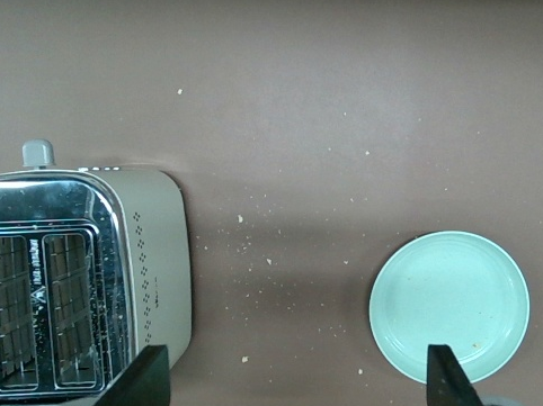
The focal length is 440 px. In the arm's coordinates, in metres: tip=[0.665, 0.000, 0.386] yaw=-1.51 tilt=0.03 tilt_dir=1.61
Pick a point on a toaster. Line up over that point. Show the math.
Toaster: pixel (77, 280)
Going straight down, the gripper lands at: (327, 211)
Offset right in the picture ≈ -0.233 m
Offset up in the picture ≈ -0.040 m
Picture right, in the arm's axes = (cos(yaw), sin(yaw)) = (cos(-1.51), sin(-1.51)) = (0.061, -0.998)
Picture up, in the arm's axes = (-sin(yaw), cos(yaw)) = (0.998, 0.061)
Move = offset right × picture right + offset up × picture up = -0.233 × (0.061, -0.998) + (-0.040) × (0.998, 0.061) = (-0.054, 0.230) m
Target = tip + move = (0.665, 0.000) + (-0.054, 0.230) = (0.611, 0.230) m
Length of the move = √((-0.054)² + 0.230²) = 0.236 m
Lined up already (within 0.02 m)? 0.236 ≥ 0.02, so no
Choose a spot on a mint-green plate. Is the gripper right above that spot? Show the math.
Mint-green plate: pixel (452, 290)
Going straight down, the gripper lands at: (327, 211)
Offset right in the picture ≈ 0.156 m
Offset up in the picture ≈ -0.105 m
Picture right, in the arm's axes = (cos(yaw), sin(yaw)) = (cos(-1.51), sin(-1.51)) = (0.061, -0.998)
Picture up, in the arm's axes = (-sin(yaw), cos(yaw)) = (0.998, 0.061)
Move = offset right × picture right + offset up × picture up = 0.156 × (0.061, -0.998) + (-0.105) × (0.998, 0.061) = (-0.095, -0.162) m
Target = tip + move = (0.665, 0.000) + (-0.095, -0.162) = (0.570, -0.162) m
Length of the move = √((-0.095)² + (-0.162)²) = 0.188 m
Lined up (within 0.02 m)? 0.188 ≥ 0.02, so no
